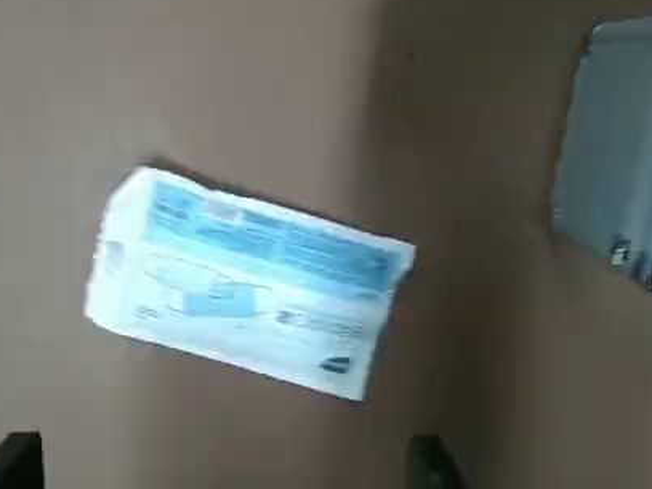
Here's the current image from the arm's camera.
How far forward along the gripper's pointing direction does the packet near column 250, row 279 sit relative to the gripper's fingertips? Approximately 34.4 cm
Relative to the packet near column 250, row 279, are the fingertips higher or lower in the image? Lower
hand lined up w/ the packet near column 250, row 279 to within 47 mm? Yes
